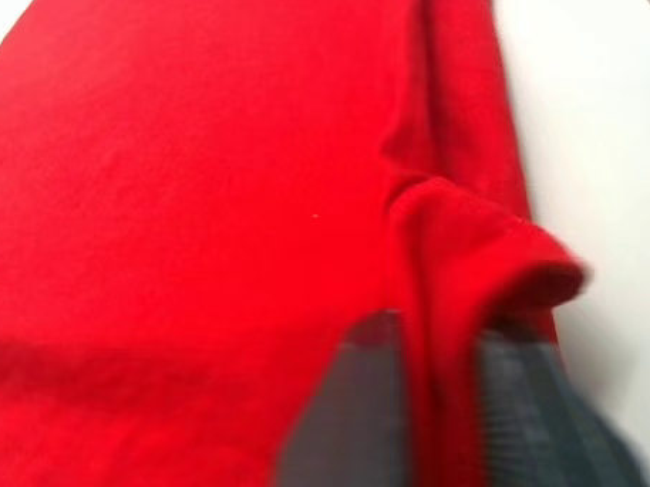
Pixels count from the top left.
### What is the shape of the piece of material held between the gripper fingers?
A raised, narrow fold

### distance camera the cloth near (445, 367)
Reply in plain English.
I'd say 8.2 cm.

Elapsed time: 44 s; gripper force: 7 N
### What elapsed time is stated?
The stated elapsed time is 44 s.

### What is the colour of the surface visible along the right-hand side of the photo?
The surface along the right-hand side is white.

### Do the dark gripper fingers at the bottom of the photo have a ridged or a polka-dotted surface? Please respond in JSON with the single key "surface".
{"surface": "ridged"}

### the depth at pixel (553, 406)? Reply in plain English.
Approximately 6.3 cm.

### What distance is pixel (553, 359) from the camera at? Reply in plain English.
Maybe 7.0 cm.

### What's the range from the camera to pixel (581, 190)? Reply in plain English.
It's about 14.9 cm away.

